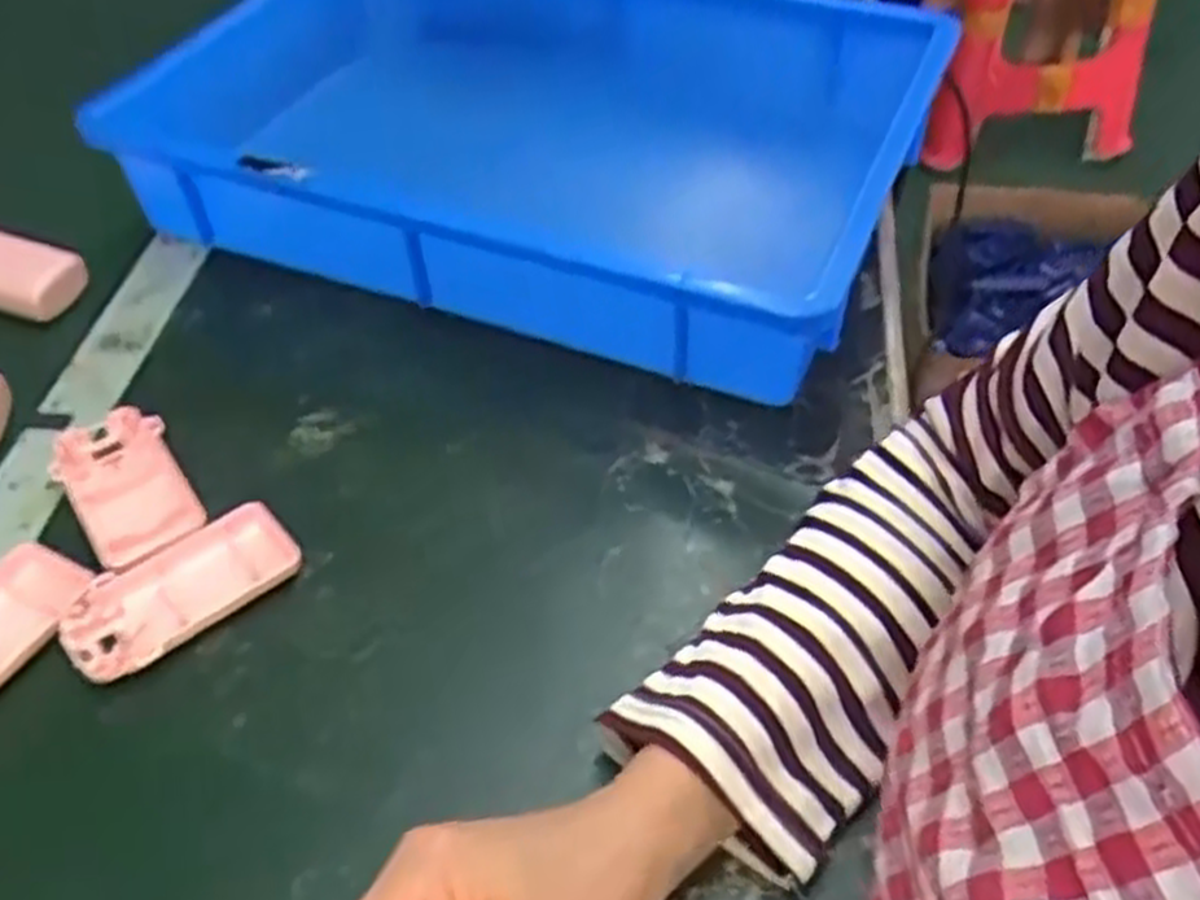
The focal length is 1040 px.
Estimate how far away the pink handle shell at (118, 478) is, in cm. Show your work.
Edges: (75, 427), (138, 562)
True span ≈ 7.2 cm
Span in pixels = sqrt((138 - 75)^2 + (562 - 427)^2) = 149 px
Distance from the camera = focal length * true span / span in pixels = 1040 * 7.2 / 149 = 50.3 cm
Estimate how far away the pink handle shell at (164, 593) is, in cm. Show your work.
Edges: (66, 655), (283, 525)
True span ≈ 11.1 cm
Span in pixels = sqrt((283 - 66)^2 + (655 - 525)^2) = 253 px
Distance from the camera = focal length * true span / span in pixels = 1040 * 11.1 / 253 = 45.6 cm
